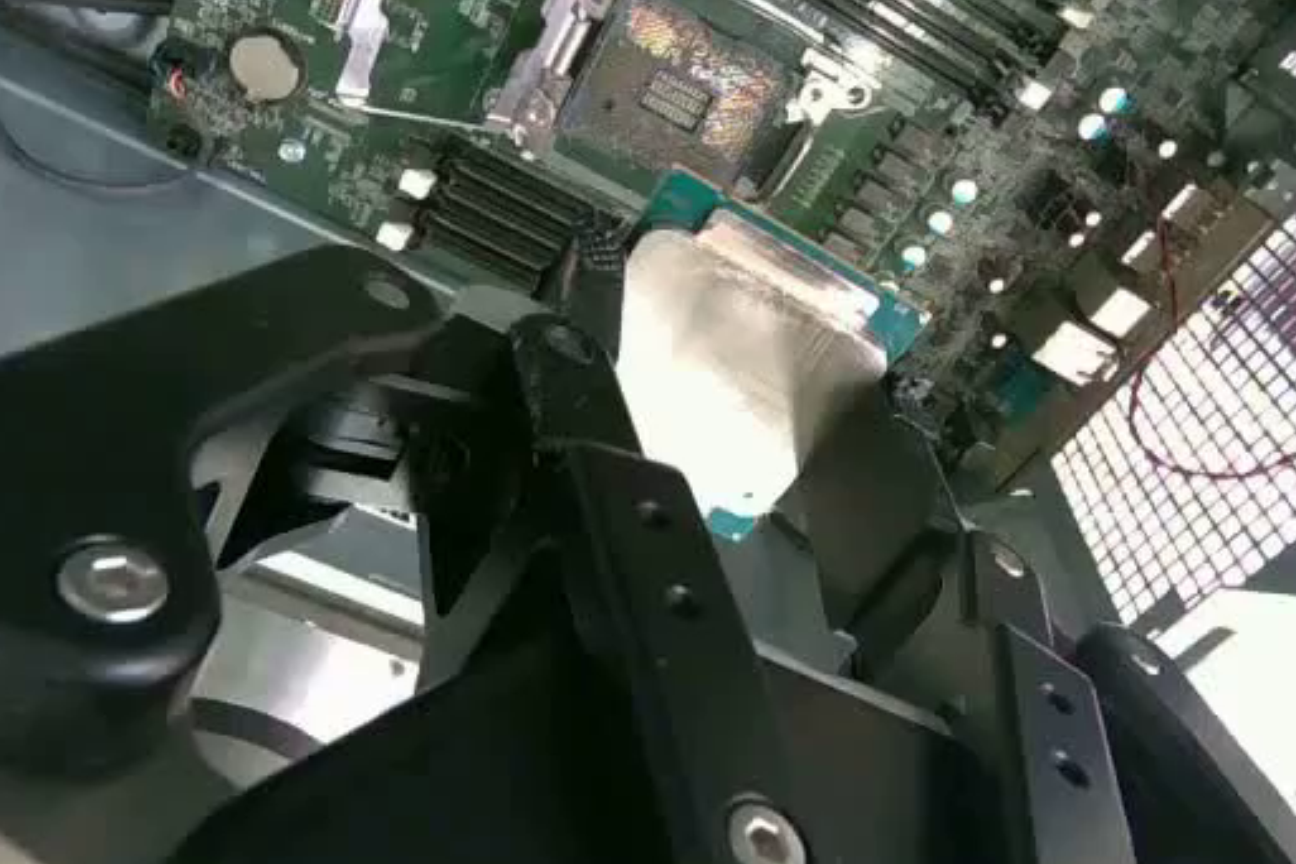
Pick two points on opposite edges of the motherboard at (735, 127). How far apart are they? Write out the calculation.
Actual size ≈ 33.2 cm
Edges: (155, 127), (1229, 127)
Size in the image = 1229 − 155 = 1074 px
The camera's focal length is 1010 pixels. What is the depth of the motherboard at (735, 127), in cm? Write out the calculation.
Distance from the camera = focal length × actual size / size in the image = 1010 × 33.2 / 1074 = 31.2 cm
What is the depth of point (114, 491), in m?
0.066
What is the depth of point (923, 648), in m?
0.107
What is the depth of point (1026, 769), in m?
0.081
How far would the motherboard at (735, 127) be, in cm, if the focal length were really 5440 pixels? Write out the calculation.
Distance from the camera = focal length × actual size / size in the image = 5440 × 33.2 / 1074 = 168.2 cm
